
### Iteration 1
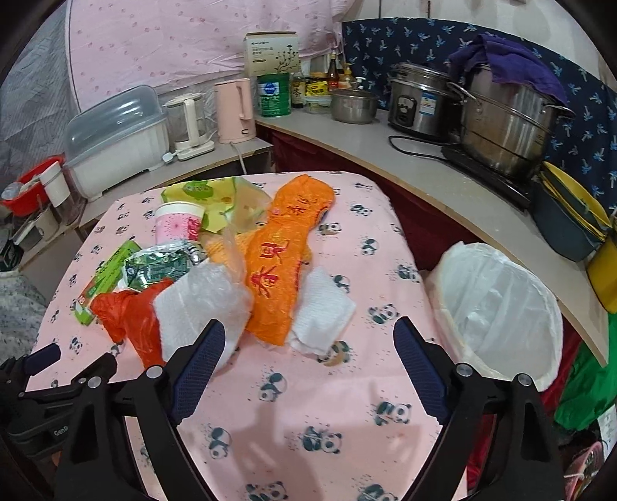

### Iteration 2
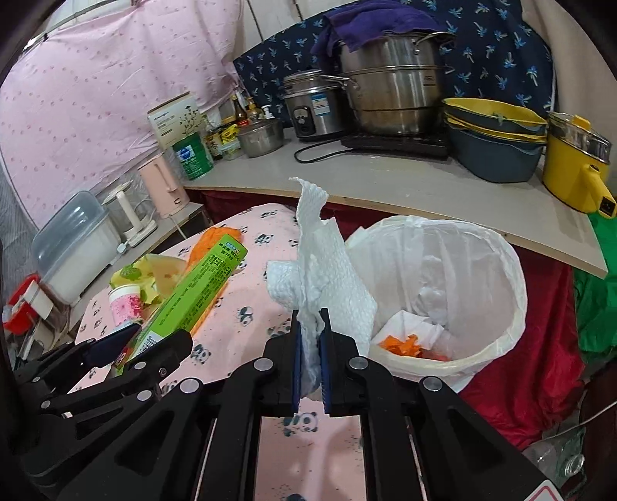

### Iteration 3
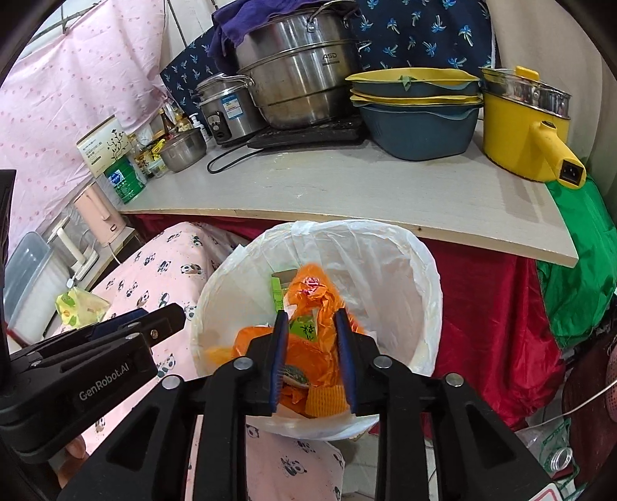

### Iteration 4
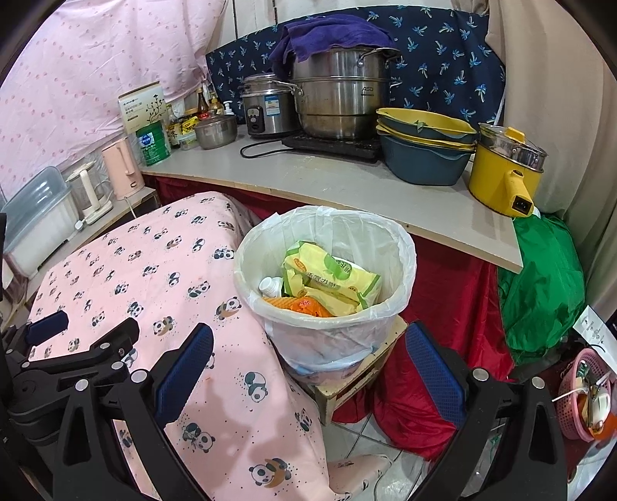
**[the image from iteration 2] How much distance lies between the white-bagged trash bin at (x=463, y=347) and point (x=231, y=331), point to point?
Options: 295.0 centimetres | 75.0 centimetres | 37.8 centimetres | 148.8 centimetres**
37.8 centimetres

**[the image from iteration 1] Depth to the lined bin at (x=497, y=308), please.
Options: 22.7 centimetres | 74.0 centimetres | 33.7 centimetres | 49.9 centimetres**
33.7 centimetres

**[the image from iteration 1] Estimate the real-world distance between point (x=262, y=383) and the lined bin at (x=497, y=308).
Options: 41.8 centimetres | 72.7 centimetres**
41.8 centimetres

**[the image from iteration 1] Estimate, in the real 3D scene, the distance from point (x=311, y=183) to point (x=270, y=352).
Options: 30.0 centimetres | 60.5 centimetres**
30.0 centimetres

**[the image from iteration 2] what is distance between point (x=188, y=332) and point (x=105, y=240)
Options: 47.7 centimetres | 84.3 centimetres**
84.3 centimetres

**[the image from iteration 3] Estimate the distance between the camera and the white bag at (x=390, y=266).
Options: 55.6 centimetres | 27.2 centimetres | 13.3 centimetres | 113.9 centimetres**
27.2 centimetres

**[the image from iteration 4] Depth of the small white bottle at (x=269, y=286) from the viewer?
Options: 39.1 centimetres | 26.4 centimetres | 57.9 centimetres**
39.1 centimetres

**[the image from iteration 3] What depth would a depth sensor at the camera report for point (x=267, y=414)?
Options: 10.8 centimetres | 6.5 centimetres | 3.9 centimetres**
6.5 centimetres

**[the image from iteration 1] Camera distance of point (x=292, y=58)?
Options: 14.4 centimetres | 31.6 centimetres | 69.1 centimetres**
69.1 centimetres

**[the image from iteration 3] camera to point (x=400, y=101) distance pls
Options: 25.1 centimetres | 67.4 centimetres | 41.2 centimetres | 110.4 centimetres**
25.1 centimetres

